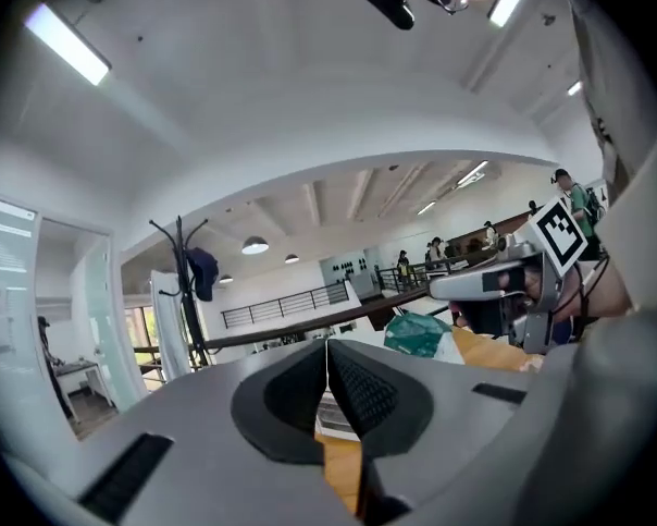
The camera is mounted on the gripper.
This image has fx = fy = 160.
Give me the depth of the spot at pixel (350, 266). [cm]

approximately 685.9cm

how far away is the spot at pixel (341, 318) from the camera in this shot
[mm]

approximately 1184mm

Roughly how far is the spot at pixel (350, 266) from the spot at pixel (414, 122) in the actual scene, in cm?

approximately 584.7cm

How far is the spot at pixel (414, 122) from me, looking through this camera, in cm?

approximately 121.8cm

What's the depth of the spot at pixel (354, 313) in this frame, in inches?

approximately 47.1in

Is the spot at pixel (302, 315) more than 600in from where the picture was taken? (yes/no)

no

